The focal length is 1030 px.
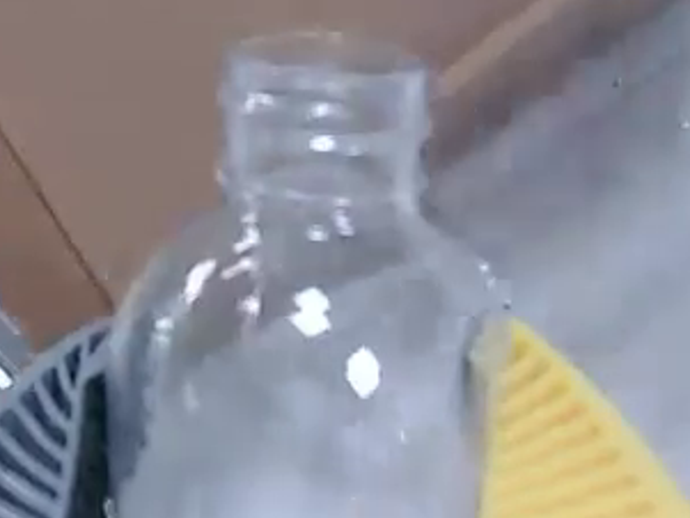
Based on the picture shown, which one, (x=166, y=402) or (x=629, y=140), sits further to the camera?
(x=629, y=140)

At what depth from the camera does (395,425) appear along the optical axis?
0.102 meters

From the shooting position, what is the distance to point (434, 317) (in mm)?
106

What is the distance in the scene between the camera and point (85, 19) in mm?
257

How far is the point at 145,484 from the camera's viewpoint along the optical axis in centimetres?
10.8

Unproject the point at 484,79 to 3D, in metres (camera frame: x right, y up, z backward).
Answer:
(0.028, 0.036, -0.205)

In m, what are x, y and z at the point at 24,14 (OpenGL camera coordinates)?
(-0.083, 0.063, -0.260)

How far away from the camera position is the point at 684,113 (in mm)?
223

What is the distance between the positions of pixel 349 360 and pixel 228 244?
18mm

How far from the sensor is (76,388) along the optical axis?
0.110 meters

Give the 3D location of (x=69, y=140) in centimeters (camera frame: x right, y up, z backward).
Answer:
(-6.9, 2.9, -25.3)

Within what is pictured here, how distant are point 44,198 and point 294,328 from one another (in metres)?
0.168

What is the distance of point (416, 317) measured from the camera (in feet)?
0.344

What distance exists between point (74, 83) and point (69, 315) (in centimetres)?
6.6

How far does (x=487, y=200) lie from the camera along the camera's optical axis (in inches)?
9.06

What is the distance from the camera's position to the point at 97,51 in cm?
25.5

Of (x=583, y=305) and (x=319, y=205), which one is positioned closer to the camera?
(x=319, y=205)

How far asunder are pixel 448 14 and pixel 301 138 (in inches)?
5.77

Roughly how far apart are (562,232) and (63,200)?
119mm

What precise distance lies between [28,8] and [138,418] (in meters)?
0.182

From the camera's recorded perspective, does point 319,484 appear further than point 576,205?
No
